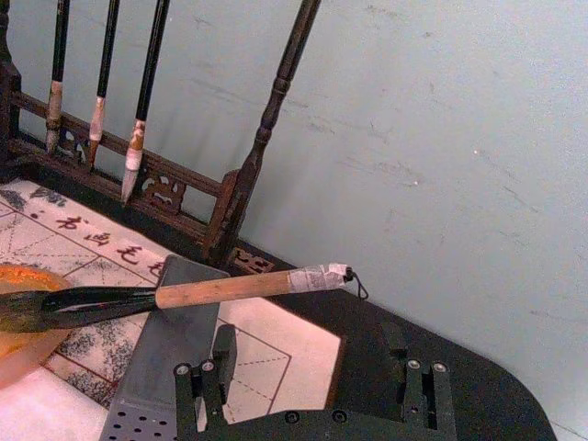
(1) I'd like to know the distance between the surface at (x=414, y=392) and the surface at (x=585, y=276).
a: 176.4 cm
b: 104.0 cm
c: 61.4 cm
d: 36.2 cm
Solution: d
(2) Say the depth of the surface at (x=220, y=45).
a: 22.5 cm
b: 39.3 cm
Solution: b
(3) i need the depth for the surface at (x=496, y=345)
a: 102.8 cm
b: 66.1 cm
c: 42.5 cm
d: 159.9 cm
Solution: c
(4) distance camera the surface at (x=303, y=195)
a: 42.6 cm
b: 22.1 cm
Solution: a
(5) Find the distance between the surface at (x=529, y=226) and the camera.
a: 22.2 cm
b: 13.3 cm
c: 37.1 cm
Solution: c
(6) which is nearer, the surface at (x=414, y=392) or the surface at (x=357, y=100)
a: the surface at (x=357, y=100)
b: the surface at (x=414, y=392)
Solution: b
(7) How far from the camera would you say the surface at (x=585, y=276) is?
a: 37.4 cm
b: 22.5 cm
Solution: a
